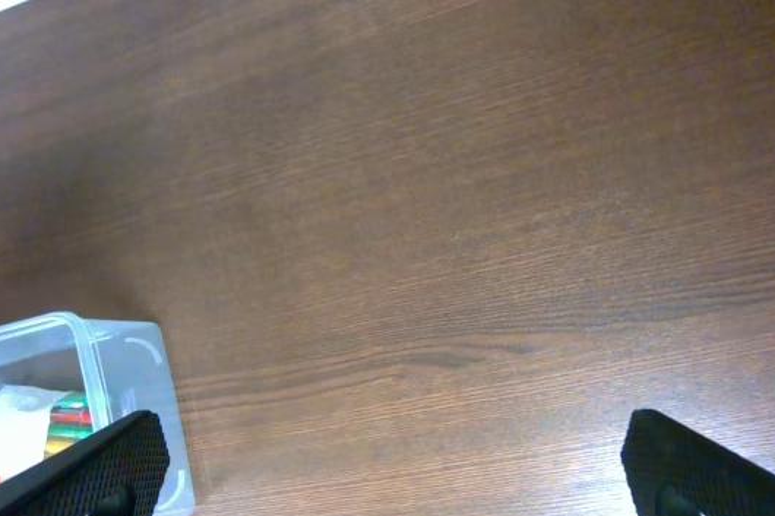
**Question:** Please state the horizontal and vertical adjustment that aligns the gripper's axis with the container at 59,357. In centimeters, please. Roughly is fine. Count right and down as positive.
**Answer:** (-29, 18)

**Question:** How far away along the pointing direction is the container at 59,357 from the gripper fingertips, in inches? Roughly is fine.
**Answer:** 11

